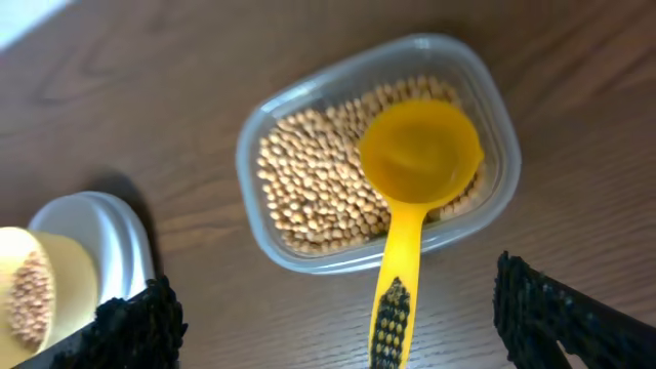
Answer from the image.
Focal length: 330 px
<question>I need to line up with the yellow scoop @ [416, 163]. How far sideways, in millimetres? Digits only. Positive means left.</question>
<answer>-53</answer>
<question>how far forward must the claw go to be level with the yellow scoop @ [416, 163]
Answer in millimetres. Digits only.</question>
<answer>111</answer>
